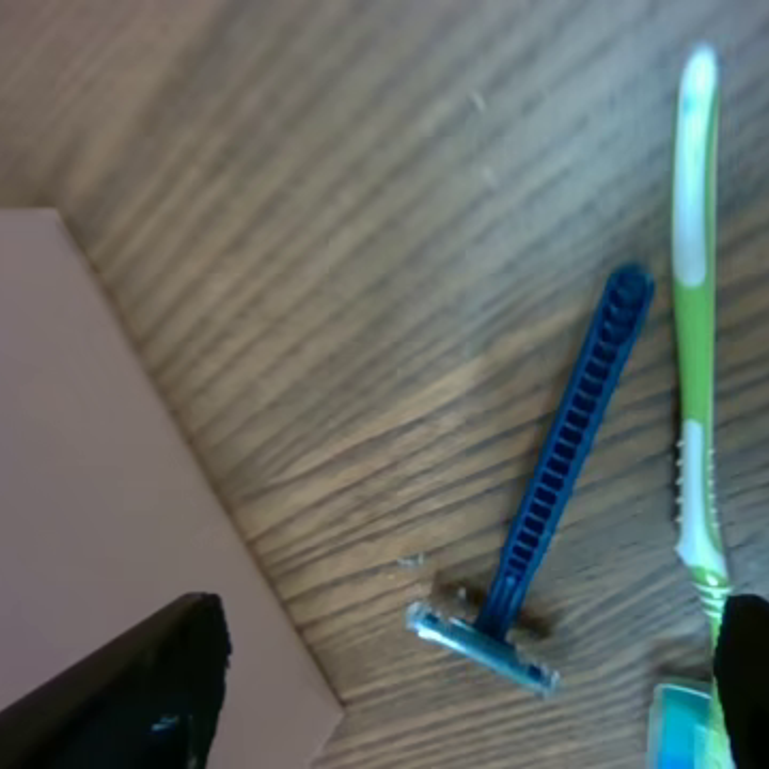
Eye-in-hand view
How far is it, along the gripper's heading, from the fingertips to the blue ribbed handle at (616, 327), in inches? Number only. 3.4
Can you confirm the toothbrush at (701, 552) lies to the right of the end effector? Yes
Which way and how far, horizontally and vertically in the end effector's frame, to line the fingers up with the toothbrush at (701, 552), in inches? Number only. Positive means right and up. 2.4, -1.6
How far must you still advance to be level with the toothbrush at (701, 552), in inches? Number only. 2.7
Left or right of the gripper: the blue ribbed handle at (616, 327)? right
